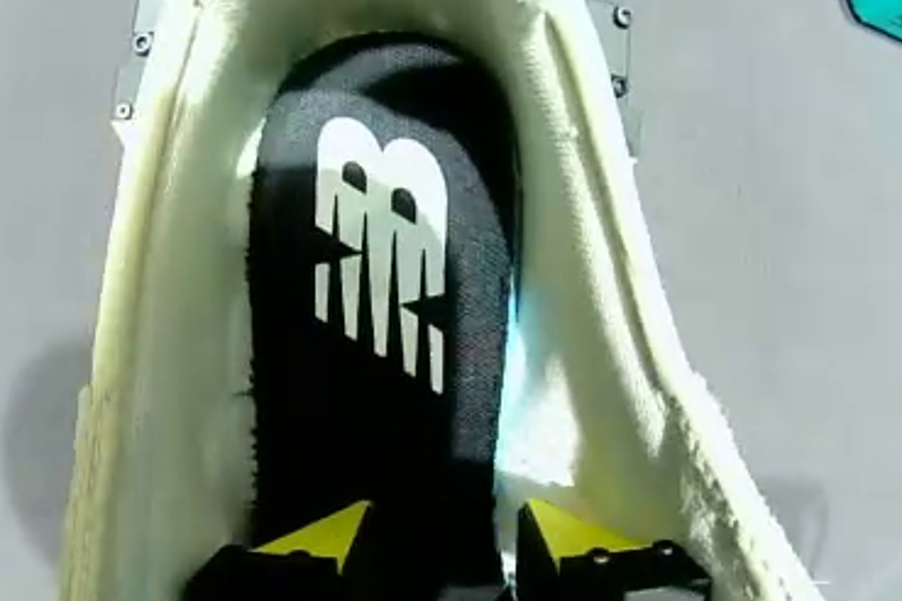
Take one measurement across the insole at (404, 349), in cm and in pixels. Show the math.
Actual span ≈ 5.3 cm
Edge pixels: (253, 342), (502, 354)
Span in the image = √((502 - 253)² + (354 - 342)²) = 249 px
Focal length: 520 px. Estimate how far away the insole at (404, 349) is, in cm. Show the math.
Depth = focal length · actual span / span in the image = 520 · 5.3 / 249 = 11.1 cm
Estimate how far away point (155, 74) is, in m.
0.060
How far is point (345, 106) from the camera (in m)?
0.102
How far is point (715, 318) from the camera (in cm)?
16.7
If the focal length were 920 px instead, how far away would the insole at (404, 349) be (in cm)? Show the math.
Depth = focal length · actual span / span in the image = 920 · 5.3 / 249 = 19.6 cm
